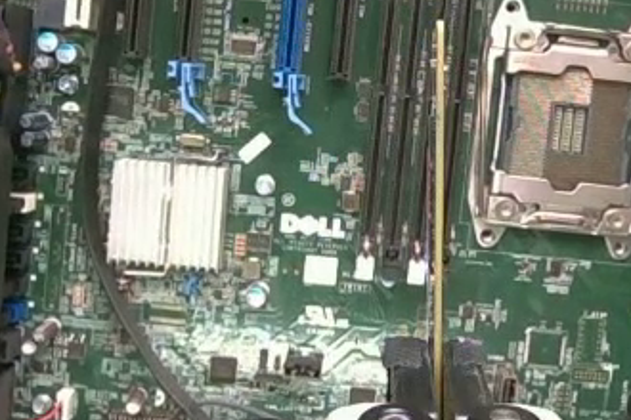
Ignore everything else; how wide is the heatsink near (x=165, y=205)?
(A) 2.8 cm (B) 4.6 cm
(B) 4.6 cm
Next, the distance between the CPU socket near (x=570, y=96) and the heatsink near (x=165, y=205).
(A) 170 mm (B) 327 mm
(A) 170 mm
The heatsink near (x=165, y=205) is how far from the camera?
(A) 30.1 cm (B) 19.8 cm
(A) 30.1 cm
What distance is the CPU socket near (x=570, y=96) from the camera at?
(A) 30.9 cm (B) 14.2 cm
(A) 30.9 cm
